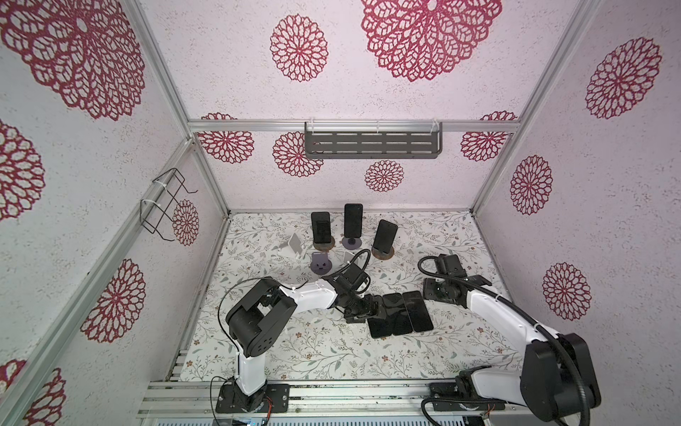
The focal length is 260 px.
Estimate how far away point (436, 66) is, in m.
0.823
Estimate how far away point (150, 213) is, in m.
0.735
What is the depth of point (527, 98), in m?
0.889
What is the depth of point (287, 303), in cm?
49.9
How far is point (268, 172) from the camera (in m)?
1.118
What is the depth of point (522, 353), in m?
0.473
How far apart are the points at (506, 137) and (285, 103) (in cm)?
83.3
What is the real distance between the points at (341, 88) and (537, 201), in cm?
76.8
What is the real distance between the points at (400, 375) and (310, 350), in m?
0.287
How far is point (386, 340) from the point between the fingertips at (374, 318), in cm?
7.9
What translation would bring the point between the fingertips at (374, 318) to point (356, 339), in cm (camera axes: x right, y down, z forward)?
-6.0, 6.3, -1.5
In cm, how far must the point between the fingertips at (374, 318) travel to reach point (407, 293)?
17.7
